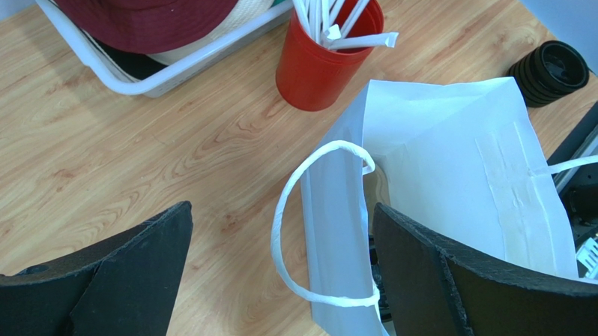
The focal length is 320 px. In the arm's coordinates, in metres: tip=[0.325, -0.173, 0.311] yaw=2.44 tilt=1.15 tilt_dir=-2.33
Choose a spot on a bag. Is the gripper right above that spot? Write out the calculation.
Bag: pixel (448, 138)
Spot straight below the gripper: (253, 243)
Offset right in the picture ≈ 0.176 m
Offset up in the picture ≈ 0.094 m
Picture right, in the arm's axes = (cos(yaw), sin(yaw)) = (cos(2.44), sin(2.44)) = (-0.764, 0.645)
Picture up, in the arm's axes = (-sin(yaw), cos(yaw)) = (-0.645, -0.764)
Move = offset right * picture right + offset up * picture up = 0.176 * (-0.764, 0.645) + 0.094 * (-0.645, -0.764) = (-0.195, 0.042) m
Goal = tip + move = (0.325, -0.173) + (-0.195, 0.042) = (0.130, -0.131) m
Length of the move = sqrt((-0.195)^2 + 0.042^2) = 0.199 m
Lined up (within 0.02 m)? 0.199 >= 0.02, so no
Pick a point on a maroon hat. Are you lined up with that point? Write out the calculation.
Maroon hat: pixel (145, 20)
Spot straight below the gripper: (253, 243)
Offset right in the picture ≈ -0.133 m
Offset up in the picture ≈ 0.227 m
Picture right, in the arm's axes = (cos(yaw), sin(yaw)) = (cos(2.44), sin(2.44)) = (-0.764, 0.645)
Picture up, in the arm's axes = (-sin(yaw), cos(yaw)) = (-0.645, -0.764)
Move = offset right * picture right + offset up * picture up = -0.133 * (-0.764, 0.645) + 0.227 * (-0.645, -0.764) = (-0.045, -0.259) m
Goal = tip + move = (0.325, -0.173) + (-0.045, -0.259) = (0.280, -0.432) m
Length of the move = sqrt((-0.045)^2 + (-0.259)^2) = 0.263 m
Lined up (within 0.02 m)? 0.263 >= 0.02, so no
